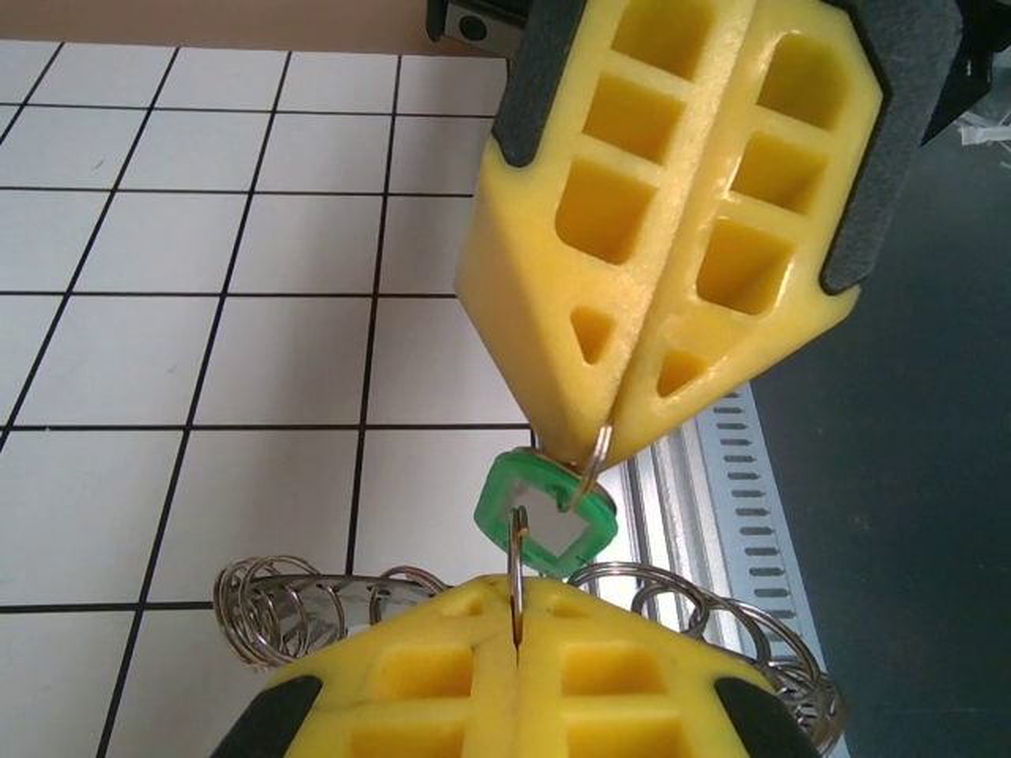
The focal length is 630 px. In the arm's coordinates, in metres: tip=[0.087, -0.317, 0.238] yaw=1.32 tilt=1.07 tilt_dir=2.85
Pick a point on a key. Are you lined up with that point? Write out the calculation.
Key: at (545, 514)
Going straight down, the gripper lands at: (478, 745)
Error right in the picture ≈ 0.004 m
Error up in the picture ≈ 0.012 m
Picture right, in the arm's axes = (cos(yaw), sin(yaw)) = (cos(1.32), sin(1.32)) = (0.248, 0.969)
Picture up, in the arm's axes = (-sin(yaw), cos(yaw)) = (-0.969, 0.248)
Move = error right × picture right + error up × picture up = 0.004 × (0.248, 0.969) + 0.012 × (-0.969, 0.248) = (-0.011, 0.007) m
Target = tip + move = (0.087, -0.317) + (-0.011, 0.007) = (0.076, -0.310) m
Distance to move = √((-0.011)² + 0.007²) = 0.013 m
Lined up (within 0.02 m)? 0.013 < 0.02, so yes
